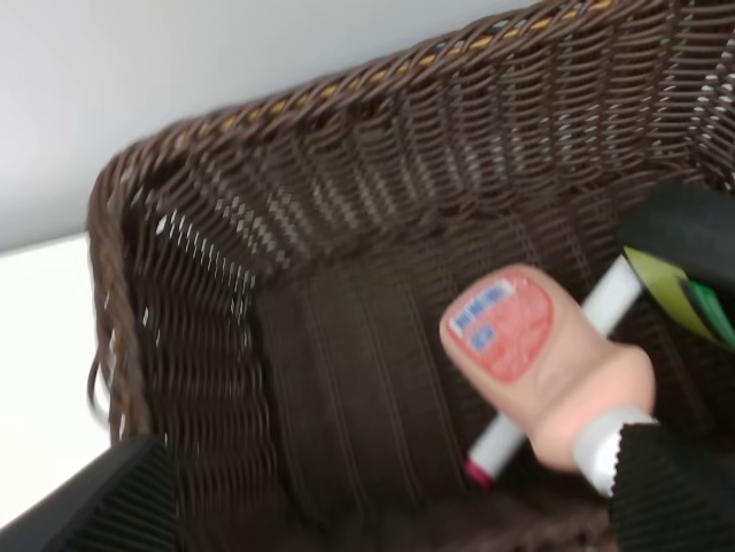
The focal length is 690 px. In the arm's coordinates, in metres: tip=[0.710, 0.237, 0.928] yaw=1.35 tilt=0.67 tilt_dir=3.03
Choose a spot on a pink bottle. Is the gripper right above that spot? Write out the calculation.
Pink bottle: at (517, 334)
Going straight down, the gripper lands at: (418, 460)
Offset right in the image ≈ 0.041 m
Offset up in the image ≈ 0.047 m
Image right, in the arm's axes = (cos(yaw), sin(yaw)) = (cos(1.35), sin(1.35)) = (0.219, 0.976)
Image up, in the arm's axes = (-sin(yaw), cos(yaw)) = (-0.976, 0.219)
Move = offset right * image right + offset up * image up = 0.041 * (0.219, 0.976) + 0.047 * (-0.976, 0.219) = (-0.037, 0.050) m
New position = tip + move = (0.710, 0.237) + (-0.037, 0.050) = (0.673, 0.287) m
Length of the move = sqrt((-0.037)^2 + 0.050^2) = 0.062 m
Lined up (within 0.02 m)? 0.062 >= 0.02, so no
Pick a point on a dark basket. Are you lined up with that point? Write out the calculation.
Dark basket: at (284, 242)
Going straight down, the gripper lands at: (418, 460)
Offset right in the image ≈ -0.061 m
Offset up in the image ≈ 0.103 m
Image right, in the arm's axes = (cos(yaw), sin(yaw)) = (cos(1.35), sin(1.35)) = (0.219, 0.976)
Image up, in the arm's axes = (-sin(yaw), cos(yaw)) = (-0.976, 0.219)
Move = offset right * image right + offset up * image up = -0.061 * (0.219, 0.976) + 0.103 * (-0.976, 0.219) = (-0.114, -0.037) m
New position = tip + move = (0.710, 0.237) + (-0.114, -0.037) = (0.596, 0.200) m
Length of the move = sqrt((-0.114)^2 + (-0.037)^2) = 0.120 m
Lined up (within 0.02 m)? 0.120 >= 0.02, so no
